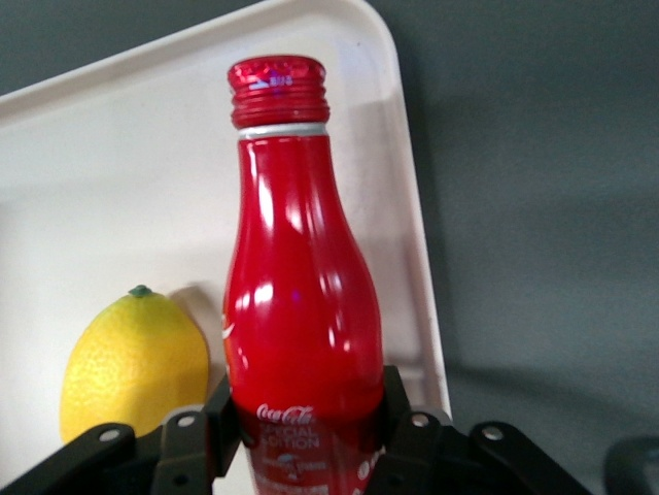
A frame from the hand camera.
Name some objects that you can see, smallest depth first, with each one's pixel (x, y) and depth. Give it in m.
1. yellow lemon: [141, 359], 0.146 m
2. white plastic tray: [118, 172], 0.197 m

